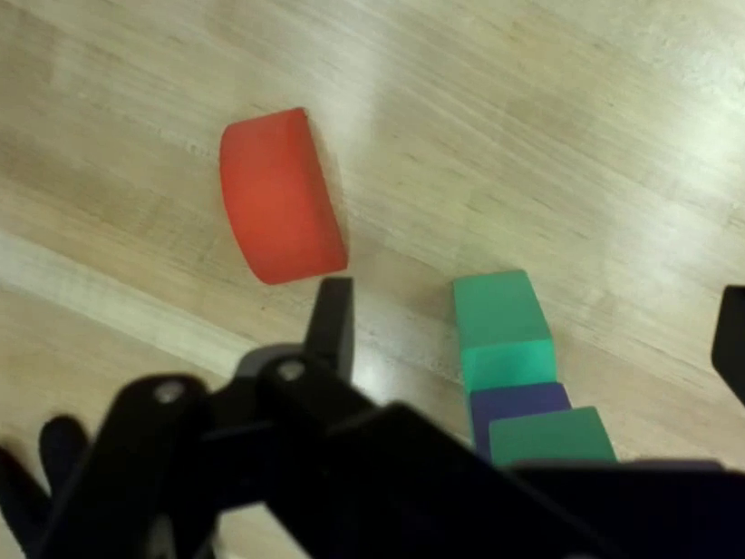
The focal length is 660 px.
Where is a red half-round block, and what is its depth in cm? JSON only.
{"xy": [279, 197], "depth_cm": 28.2}
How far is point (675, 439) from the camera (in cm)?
36.0
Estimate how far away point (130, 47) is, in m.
0.31
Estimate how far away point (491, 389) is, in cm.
26.7
